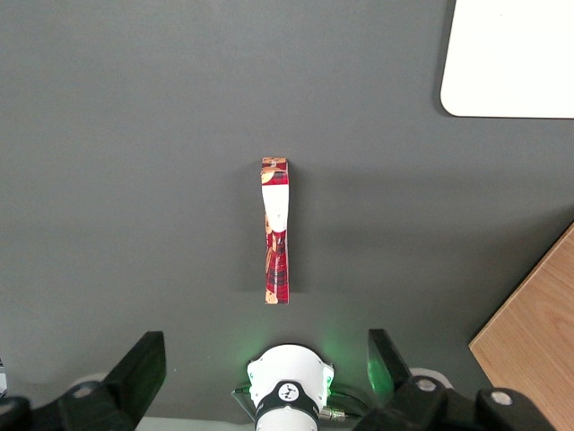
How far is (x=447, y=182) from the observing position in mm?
584

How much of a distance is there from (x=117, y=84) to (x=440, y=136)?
521 mm

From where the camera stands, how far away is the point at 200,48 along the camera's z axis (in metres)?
0.520

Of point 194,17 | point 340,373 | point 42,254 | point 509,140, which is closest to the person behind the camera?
point 194,17

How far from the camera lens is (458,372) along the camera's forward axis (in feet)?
2.444

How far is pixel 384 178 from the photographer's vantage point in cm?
58.6

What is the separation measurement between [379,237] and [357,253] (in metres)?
0.051

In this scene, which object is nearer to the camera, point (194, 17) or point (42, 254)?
point (194, 17)

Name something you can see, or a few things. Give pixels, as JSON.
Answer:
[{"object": "slim red band", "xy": [277, 232]}]

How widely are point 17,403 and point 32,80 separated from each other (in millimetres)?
623

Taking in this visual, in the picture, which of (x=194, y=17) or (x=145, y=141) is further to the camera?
(x=145, y=141)

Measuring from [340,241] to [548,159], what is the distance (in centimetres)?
36.3

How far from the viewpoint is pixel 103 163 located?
1.966 feet

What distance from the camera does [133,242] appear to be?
658 millimetres

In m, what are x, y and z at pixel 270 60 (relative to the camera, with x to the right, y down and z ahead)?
(-0.029, -0.240, 0.522)

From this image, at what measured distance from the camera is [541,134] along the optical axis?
54.6 cm

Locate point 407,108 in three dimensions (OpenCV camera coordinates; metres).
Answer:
(0.184, -0.174, 0.539)

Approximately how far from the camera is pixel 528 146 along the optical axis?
554mm
